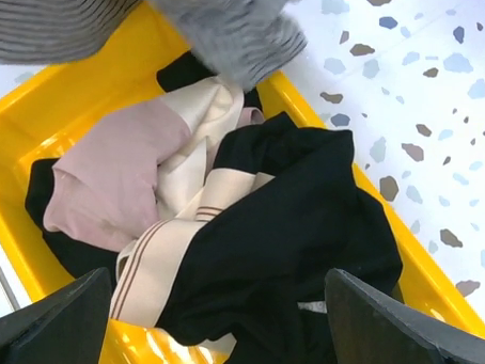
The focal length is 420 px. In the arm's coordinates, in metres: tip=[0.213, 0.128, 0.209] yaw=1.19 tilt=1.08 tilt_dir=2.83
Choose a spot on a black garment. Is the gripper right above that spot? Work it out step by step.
Black garment: at (261, 259)
Spot straight below the gripper: (243, 294)
Error right in the image: about 0.012 m
Error up in the image: about 0.019 m
Image right, in the arm's axes = (cos(yaw), sin(yaw)) = (cos(1.19), sin(1.19)) = (0.372, 0.928)
Image up, in the arm's axes = (-sin(yaw), cos(yaw)) = (-0.928, 0.372)
Move = error right * image right + error up * image up = 0.012 * (0.372, 0.928) + 0.019 * (-0.928, 0.372) = (-0.013, 0.018) m
Goal = tip + move = (0.213, 0.128) + (-0.013, 0.018) = (0.200, 0.146) m
Length of the move = sqrt((-0.013)^2 + 0.018^2) = 0.022 m
Lined up (within 0.02 m)? 0.022 >= 0.02, so no
